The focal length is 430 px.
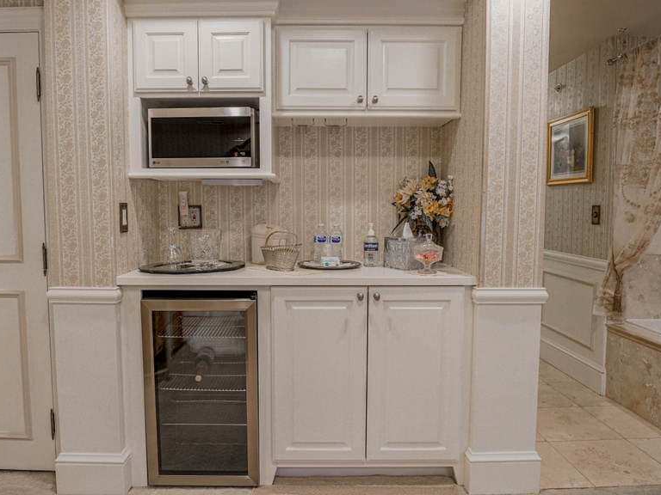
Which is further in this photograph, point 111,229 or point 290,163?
point 290,163

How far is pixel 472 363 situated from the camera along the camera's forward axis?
206 centimetres

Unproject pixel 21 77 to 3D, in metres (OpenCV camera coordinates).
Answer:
(-1.47, -0.81, 1.97)

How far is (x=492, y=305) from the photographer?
2.02 meters

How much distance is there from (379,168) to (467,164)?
0.54m

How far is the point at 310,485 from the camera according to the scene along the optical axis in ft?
6.84

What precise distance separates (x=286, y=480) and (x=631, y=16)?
347cm

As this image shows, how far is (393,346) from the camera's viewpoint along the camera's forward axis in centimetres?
204

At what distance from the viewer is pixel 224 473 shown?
205 centimetres

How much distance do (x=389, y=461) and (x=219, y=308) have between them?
110cm

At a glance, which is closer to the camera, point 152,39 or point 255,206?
point 152,39

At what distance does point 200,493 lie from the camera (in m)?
2.00

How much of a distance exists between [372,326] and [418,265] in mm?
457

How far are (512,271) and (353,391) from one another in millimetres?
925

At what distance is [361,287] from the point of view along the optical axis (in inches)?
79.1

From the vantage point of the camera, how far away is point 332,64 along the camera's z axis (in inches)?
86.0

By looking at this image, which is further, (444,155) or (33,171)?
(444,155)

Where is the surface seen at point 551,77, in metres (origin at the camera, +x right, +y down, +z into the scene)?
(2.03, -1.57, 4.10)

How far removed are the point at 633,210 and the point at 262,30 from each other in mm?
2561

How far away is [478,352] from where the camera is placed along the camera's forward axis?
204 centimetres

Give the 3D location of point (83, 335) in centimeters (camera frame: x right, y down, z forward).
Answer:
(-114, 41, 193)
